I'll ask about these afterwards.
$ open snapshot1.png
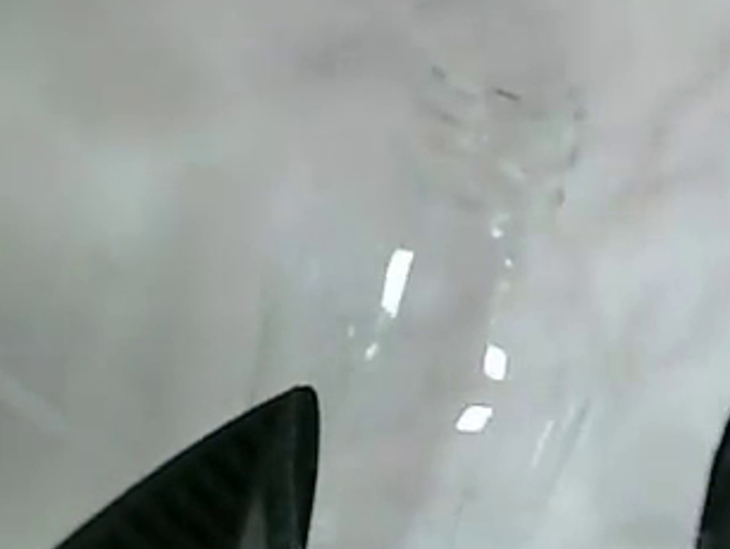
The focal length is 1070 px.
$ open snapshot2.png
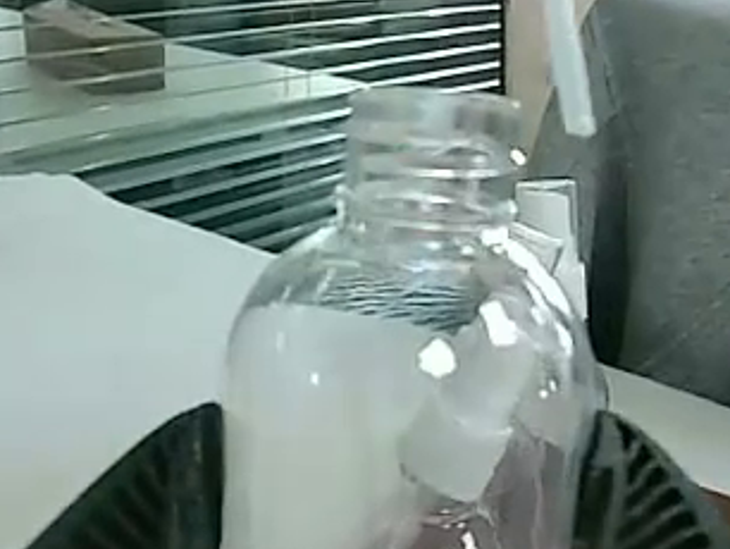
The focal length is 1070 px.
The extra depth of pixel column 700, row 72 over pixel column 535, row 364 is thirty-eight centimetres.
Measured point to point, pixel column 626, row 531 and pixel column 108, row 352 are forty-nine centimetres apart.
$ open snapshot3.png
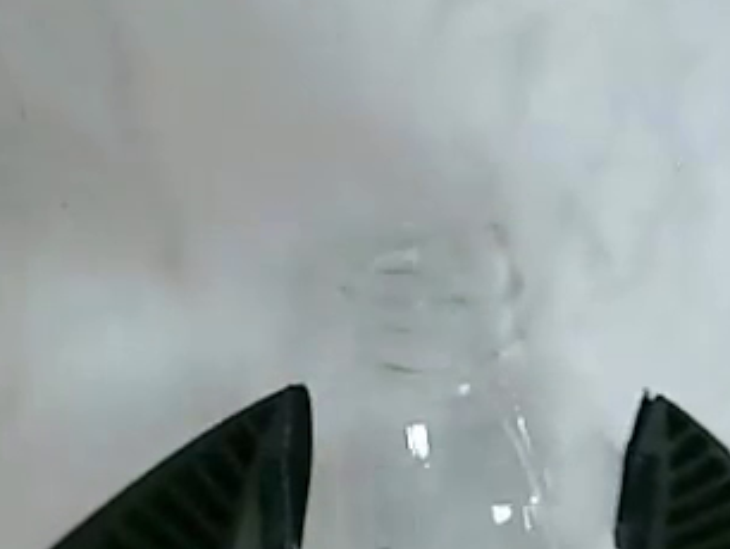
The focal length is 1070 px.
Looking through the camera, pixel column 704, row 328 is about fourteen centimetres away.
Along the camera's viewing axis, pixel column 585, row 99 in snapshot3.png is thirteen centimetres out.
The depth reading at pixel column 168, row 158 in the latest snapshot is fourteen centimetres.
